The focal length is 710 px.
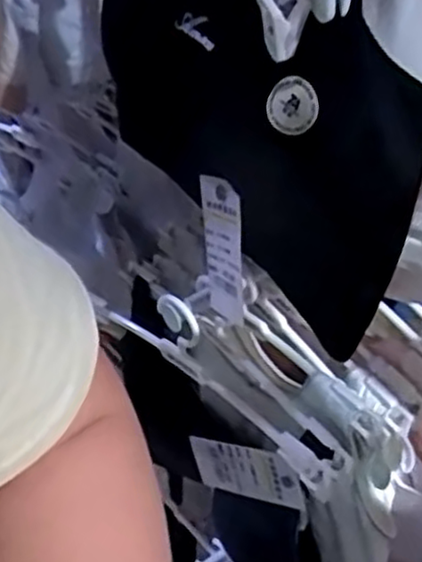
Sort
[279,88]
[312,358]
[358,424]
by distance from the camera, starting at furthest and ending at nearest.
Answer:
1. [312,358]
2. [358,424]
3. [279,88]

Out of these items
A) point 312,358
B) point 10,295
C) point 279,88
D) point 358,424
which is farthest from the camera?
point 312,358

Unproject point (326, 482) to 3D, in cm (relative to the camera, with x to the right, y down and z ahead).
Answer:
(7.1, 12.5, 44.8)

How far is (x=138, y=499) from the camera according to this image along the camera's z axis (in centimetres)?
32.2

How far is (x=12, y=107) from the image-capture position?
605 millimetres

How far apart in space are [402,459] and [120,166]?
409 millimetres

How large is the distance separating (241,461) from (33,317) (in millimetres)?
279

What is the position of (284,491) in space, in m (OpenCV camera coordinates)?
(0.051, 0.146, 0.500)

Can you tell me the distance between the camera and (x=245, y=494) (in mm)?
525

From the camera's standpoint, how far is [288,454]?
1.516 ft

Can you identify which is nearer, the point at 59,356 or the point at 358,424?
the point at 59,356

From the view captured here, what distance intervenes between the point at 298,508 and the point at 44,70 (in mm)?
450

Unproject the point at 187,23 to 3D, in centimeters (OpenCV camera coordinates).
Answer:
(-1.3, -13.5, 37.4)

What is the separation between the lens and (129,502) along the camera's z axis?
318mm

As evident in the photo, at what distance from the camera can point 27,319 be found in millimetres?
272

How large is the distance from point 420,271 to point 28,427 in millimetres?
222

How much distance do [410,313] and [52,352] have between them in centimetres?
34.9

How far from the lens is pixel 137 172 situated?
29.38 inches

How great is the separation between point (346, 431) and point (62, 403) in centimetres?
25.0

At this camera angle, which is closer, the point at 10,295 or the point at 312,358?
the point at 10,295

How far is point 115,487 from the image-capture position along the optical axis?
319 millimetres

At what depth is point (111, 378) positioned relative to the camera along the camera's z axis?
1.152 ft
